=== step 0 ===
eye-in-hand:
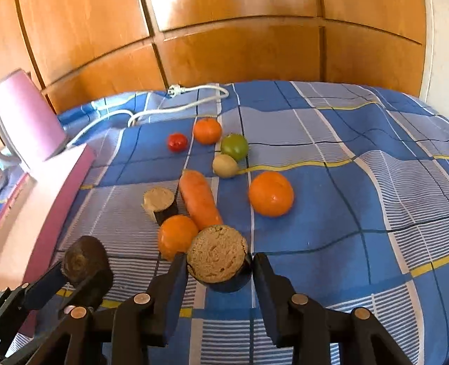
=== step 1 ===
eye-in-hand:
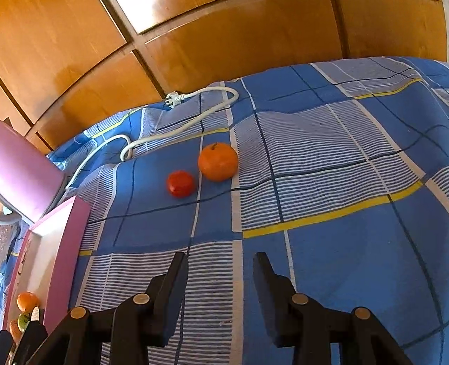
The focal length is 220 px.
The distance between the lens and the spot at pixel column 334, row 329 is 5.8 cm.
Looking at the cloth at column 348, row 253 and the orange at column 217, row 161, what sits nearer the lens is the cloth.
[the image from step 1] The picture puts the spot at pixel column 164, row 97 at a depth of 41.9 cm.
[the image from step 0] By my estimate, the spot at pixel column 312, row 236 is 16.3 cm from the camera.
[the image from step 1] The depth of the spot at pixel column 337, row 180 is 16.6 cm.
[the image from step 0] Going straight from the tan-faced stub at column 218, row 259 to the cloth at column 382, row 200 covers 17.1 cm.
